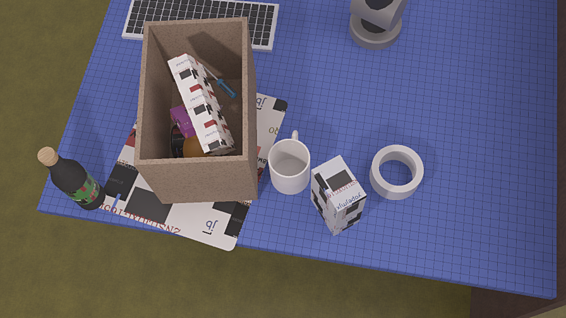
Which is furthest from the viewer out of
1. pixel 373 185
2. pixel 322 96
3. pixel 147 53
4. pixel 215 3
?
pixel 215 3

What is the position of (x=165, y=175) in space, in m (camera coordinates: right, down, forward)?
(-0.216, 0.031, 1.055)

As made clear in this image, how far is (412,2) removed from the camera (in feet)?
4.524

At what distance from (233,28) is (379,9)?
0.322 metres

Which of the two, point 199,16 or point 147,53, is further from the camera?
point 199,16

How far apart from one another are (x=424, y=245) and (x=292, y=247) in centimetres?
26.3

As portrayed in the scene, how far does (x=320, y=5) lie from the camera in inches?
54.52

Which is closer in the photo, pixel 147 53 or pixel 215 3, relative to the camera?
pixel 147 53

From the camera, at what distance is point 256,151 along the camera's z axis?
1.229 m

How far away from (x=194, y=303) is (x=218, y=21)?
0.973 m

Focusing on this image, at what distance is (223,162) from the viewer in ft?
3.296

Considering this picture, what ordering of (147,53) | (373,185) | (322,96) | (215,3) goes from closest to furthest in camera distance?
(147,53) < (373,185) < (322,96) < (215,3)

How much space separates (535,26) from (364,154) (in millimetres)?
523

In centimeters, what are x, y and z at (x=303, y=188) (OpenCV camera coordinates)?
(4.3, 6.1, 120.0)

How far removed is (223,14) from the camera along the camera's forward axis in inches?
53.88

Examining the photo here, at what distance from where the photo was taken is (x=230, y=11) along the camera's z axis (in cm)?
136.8

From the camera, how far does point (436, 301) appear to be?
1738 millimetres

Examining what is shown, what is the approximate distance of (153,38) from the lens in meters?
1.150

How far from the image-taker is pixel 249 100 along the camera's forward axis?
109.6cm

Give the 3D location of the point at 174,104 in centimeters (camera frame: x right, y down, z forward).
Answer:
(-24.3, -12.3, 129.2)

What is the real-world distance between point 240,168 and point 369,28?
491mm

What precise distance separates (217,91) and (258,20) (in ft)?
0.668

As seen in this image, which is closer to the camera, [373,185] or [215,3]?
[373,185]
